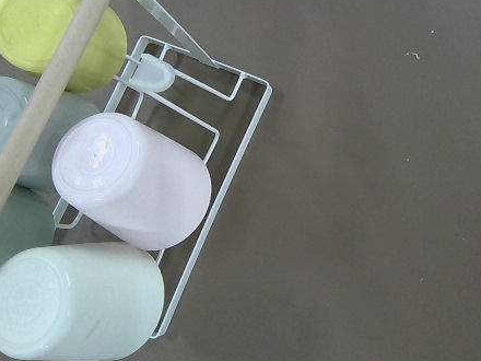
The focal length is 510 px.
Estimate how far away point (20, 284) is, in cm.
27.1
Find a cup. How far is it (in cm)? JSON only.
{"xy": [69, 301], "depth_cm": 26.9}
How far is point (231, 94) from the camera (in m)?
0.45
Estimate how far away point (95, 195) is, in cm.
27.8
